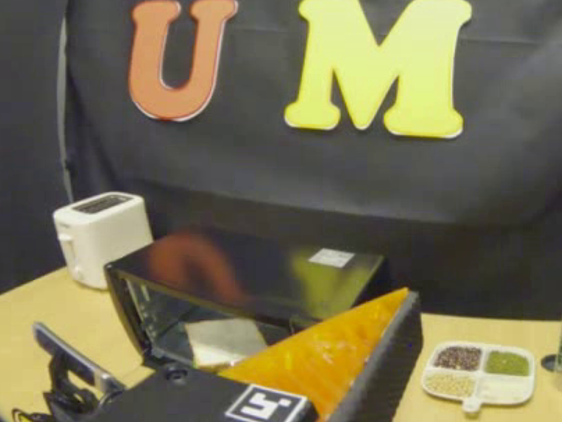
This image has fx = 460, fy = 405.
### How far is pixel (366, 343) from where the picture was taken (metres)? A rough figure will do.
0.13m

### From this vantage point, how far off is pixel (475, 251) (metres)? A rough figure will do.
0.77m

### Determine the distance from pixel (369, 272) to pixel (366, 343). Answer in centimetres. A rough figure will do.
47cm

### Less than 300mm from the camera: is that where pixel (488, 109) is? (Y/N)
N

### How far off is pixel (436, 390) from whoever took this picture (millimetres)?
571mm

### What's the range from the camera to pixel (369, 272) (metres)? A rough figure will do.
0.59m

